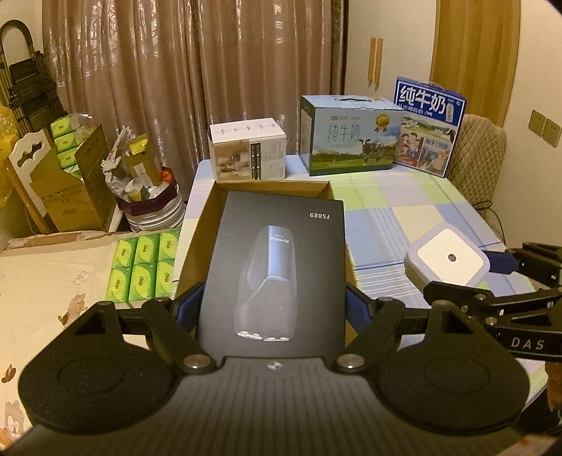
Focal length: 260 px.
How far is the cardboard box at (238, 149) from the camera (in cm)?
64.0
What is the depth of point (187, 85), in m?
1.306
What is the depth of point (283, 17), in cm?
112.8
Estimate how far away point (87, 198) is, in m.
0.876
